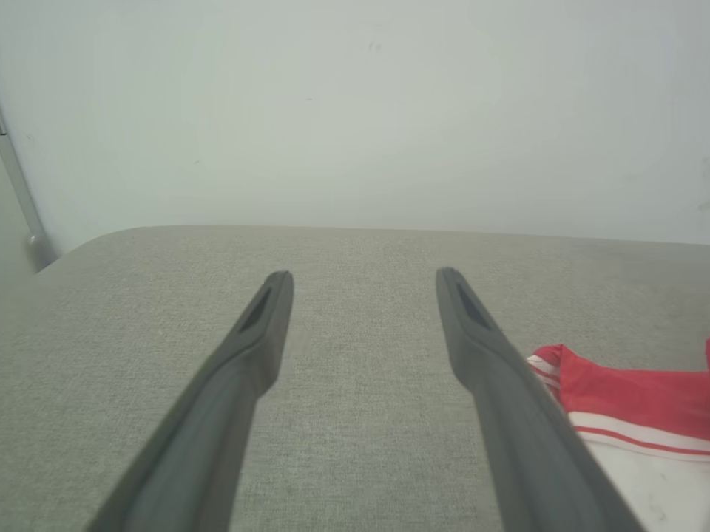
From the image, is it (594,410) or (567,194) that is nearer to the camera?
(594,410)

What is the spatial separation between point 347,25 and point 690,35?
602 mm

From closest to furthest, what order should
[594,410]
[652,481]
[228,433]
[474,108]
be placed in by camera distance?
[228,433] → [652,481] → [594,410] → [474,108]

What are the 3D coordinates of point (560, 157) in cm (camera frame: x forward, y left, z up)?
(66.4, -39.9, 21.2)

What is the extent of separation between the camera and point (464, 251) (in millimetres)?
468

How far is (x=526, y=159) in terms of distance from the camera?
667 mm

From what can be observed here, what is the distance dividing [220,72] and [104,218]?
0.38 metres

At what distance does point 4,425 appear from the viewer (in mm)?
248

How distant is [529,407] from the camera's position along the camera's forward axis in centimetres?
6.1

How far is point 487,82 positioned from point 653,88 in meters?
0.32

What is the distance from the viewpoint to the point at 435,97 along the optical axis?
617 millimetres

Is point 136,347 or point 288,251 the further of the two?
point 288,251

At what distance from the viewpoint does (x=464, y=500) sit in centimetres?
21.1

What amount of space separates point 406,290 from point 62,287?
1.187ft

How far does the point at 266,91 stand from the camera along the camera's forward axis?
620mm

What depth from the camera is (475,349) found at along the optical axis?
0.245 ft

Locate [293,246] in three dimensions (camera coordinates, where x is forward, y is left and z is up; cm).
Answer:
(47.3, 7.7, 2.7)

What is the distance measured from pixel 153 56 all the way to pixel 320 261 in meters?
0.47

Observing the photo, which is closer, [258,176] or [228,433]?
[228,433]

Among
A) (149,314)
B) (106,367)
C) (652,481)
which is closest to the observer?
(652,481)

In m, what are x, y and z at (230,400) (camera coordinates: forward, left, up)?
(0.070, 0.023, -0.025)

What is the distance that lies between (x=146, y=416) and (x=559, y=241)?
20.91 inches

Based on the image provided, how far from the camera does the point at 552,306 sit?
0.36 metres
